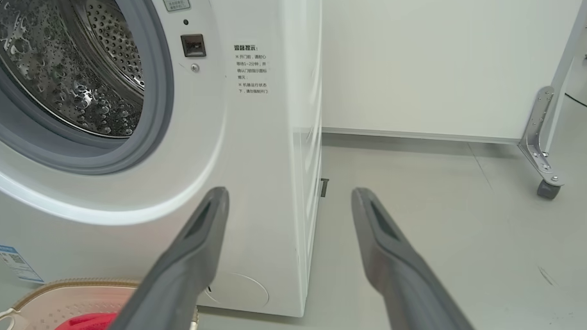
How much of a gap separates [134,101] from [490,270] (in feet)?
2.559

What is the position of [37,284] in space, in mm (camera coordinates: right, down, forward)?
(-506, 237, 573)

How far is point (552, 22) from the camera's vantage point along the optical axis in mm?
684

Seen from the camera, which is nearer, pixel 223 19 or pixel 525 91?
pixel 223 19

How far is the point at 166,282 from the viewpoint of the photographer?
0.214 feet

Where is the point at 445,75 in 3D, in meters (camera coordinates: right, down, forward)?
(0.373, -0.221, 0.793)

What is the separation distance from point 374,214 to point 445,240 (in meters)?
0.663

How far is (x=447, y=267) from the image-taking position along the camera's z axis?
2.016ft

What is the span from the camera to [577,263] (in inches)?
24.13

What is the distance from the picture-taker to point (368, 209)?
0.095 meters

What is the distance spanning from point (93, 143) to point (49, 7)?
0.340m

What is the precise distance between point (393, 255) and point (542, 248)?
0.755 m

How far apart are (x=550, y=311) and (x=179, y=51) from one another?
2.279ft

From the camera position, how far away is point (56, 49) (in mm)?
562

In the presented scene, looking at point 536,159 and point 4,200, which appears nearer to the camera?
point 4,200

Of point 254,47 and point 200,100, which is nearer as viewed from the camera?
point 254,47

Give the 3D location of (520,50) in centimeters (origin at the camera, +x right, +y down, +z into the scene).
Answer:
(51.6, -26.0, 73.1)

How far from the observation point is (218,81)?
29.9 cm

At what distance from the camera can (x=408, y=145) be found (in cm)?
97.5

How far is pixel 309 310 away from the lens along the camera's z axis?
0.538 metres

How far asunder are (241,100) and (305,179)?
19.1cm

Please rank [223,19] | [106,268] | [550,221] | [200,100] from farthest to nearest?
1. [550,221]
2. [106,268]
3. [200,100]
4. [223,19]

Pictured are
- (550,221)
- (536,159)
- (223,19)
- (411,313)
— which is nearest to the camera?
(411,313)
